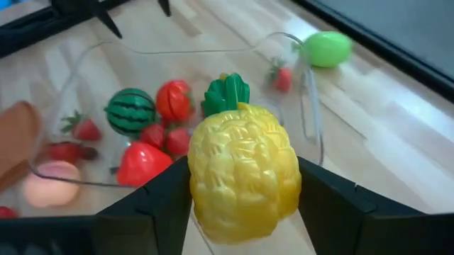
Q: What would you say the width of the striped dark green watermelon is?
A: The striped dark green watermelon: about 2.4 inches.
Q: Any idea how wide the red tomato at (174, 100) is?
A: Roughly 1.7 inches.
